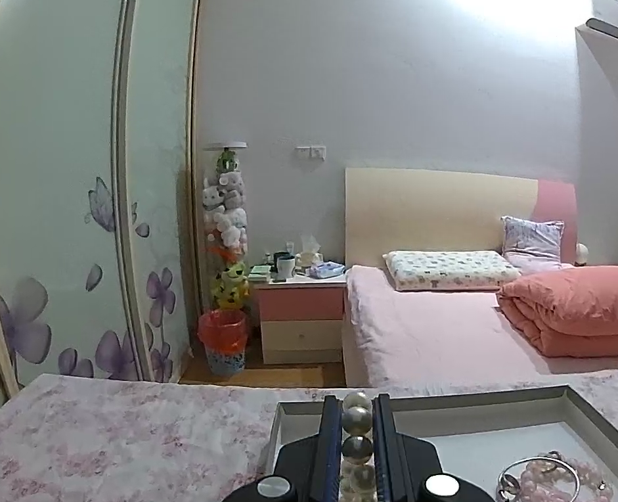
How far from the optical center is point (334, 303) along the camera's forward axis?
2031mm

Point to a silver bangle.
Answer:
(515,474)

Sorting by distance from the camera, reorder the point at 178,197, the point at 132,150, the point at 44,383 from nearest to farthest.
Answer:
the point at 44,383 → the point at 132,150 → the point at 178,197

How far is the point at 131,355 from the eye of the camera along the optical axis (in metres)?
1.52

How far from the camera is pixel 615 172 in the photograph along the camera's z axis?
2202 millimetres

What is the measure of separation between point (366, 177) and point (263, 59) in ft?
3.08

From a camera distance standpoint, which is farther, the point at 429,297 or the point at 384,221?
the point at 384,221

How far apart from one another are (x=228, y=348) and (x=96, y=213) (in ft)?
3.26

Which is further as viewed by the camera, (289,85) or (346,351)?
(289,85)

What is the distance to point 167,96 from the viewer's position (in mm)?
1879

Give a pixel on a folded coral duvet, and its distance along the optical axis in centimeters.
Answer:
(594, 307), 108.1 centimeters

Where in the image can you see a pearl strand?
(358,490)

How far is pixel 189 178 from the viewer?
224.5 cm

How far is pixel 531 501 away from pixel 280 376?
1834 millimetres

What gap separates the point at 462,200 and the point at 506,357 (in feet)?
4.11

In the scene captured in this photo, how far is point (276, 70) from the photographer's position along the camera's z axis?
2201 mm

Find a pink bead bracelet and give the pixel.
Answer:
(587, 486)

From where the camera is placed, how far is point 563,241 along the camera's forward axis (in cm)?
219.1

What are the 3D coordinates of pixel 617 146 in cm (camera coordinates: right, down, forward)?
(210.9, -82.9, 217.4)

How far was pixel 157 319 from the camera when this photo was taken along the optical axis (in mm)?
1780

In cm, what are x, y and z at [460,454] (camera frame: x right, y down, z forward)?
(13.9, 18.8, 32.4)
